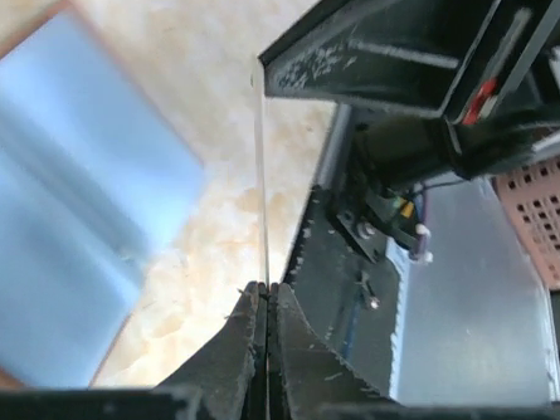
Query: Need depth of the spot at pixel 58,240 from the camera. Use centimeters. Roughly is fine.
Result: The spot at pixel 58,240 sits about 20 centimeters away.
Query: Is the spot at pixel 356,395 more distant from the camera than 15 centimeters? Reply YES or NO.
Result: NO.
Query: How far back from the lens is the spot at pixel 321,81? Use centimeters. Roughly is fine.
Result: That's 21 centimeters.
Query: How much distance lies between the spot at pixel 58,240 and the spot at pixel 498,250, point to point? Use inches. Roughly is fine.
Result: 26 inches or so.
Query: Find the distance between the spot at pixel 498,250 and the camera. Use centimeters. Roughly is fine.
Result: About 73 centimeters from the camera.
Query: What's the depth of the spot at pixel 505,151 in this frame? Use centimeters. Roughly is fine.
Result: Its depth is about 37 centimeters.
